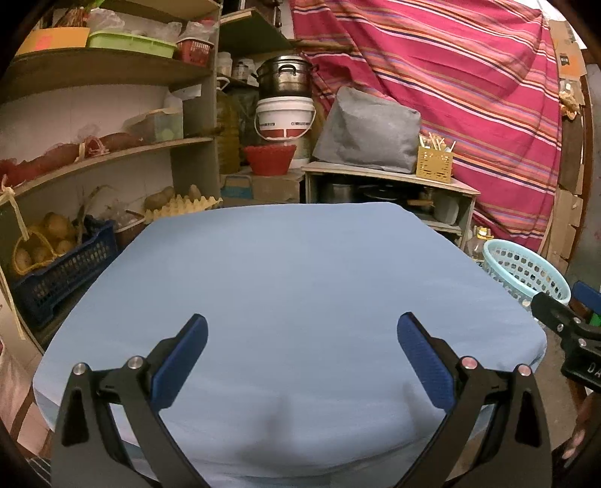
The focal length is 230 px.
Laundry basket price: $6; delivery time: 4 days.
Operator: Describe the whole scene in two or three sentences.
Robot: A table draped in a plain light blue cloth fills the foreground, with nothing placed on it and gripper fingers extending over it. On the left, shelves hold containers, a dark blue crate and an egg tray, while pots and buckets are stacked in the back corner. A red striped cloth hangs at the back right, above a low wooden unit and a pale turquoise basket.
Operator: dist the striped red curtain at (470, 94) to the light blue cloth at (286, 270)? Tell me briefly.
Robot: About 138.8 cm, straight-line.
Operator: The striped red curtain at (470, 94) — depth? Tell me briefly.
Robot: It's 81.0 cm away.
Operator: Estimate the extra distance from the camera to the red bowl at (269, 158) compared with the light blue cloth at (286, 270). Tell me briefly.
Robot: Looks like 52.7 cm.
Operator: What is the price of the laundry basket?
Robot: The laundry basket costs $6.
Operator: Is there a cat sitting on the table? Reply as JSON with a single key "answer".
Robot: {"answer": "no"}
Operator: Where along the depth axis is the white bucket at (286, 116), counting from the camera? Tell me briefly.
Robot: About 97.6 cm from the camera.
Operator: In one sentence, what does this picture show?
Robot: A table covered with a light blue cloth stands in a storage room, with two dark gripper fingers with blue pads reaching over it.
